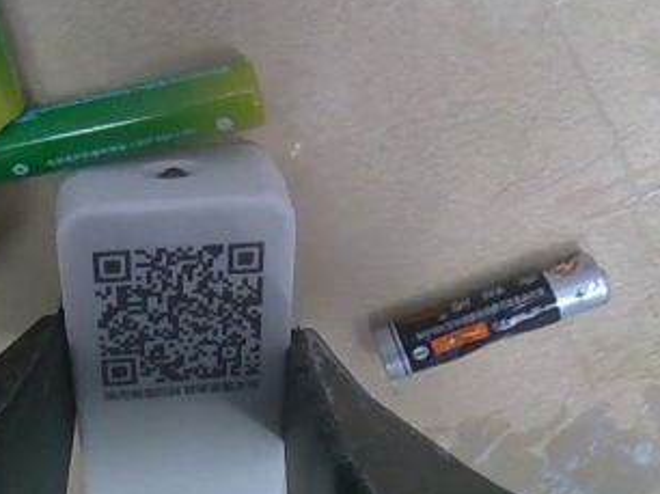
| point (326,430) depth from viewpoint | 10 centimeters |
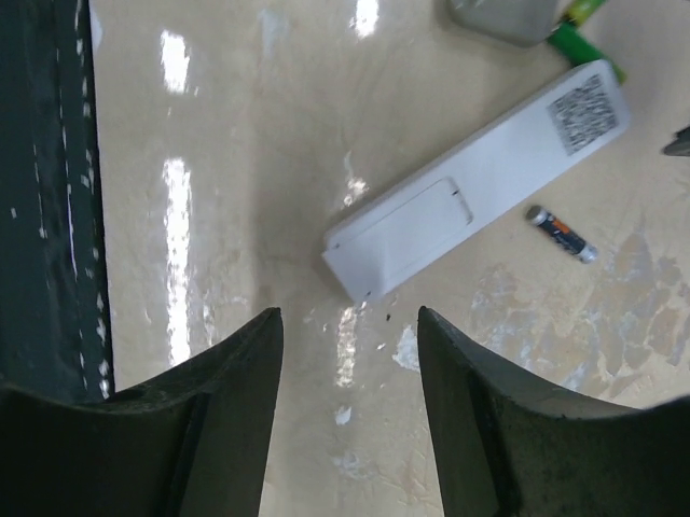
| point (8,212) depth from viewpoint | 17 centimeters |
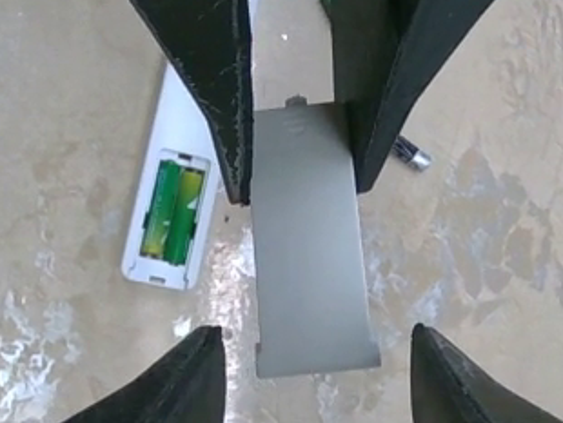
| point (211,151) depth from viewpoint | 34 centimeters |
